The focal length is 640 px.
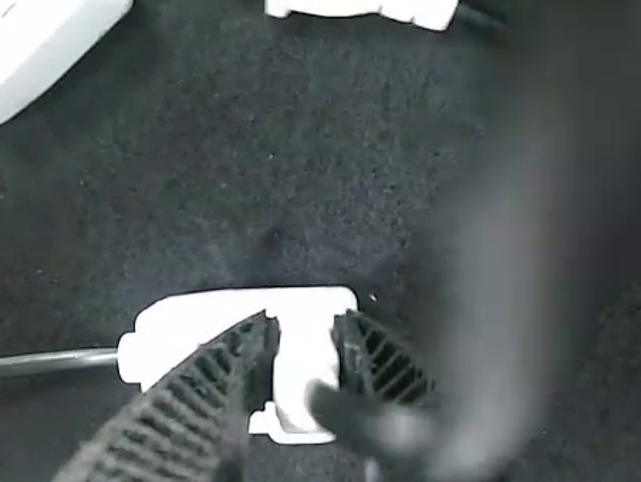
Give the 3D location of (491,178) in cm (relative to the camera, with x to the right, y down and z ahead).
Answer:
(3.7, -1.4, 14.0)

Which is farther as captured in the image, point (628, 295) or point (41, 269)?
point (41, 269)

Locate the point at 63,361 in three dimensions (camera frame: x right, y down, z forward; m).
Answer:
(-0.065, 0.031, 0.165)

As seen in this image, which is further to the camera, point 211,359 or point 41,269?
point 41,269

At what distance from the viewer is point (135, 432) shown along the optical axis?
0.094 m

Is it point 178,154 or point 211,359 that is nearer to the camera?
point 211,359

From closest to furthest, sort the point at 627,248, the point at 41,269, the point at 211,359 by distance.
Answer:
1. the point at 211,359
2. the point at 627,248
3. the point at 41,269

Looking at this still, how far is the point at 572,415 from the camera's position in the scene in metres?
0.145

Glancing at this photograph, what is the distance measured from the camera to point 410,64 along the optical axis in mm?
140

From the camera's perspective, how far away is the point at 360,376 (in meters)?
0.111

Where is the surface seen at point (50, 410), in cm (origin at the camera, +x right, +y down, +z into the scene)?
(-6.9, 4.3, 16.8)

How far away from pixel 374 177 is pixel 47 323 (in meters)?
0.090

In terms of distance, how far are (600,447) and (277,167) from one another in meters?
0.097

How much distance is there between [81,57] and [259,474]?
0.108 meters

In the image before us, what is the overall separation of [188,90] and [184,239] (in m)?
0.035

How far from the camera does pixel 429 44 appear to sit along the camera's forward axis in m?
0.138

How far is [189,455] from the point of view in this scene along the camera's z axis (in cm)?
9.1

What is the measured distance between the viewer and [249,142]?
149 mm

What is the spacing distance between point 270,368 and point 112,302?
5.8 cm

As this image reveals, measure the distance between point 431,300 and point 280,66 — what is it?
6.3 cm

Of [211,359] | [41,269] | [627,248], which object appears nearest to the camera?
[211,359]

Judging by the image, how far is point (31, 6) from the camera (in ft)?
0.448

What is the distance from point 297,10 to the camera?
14.1cm
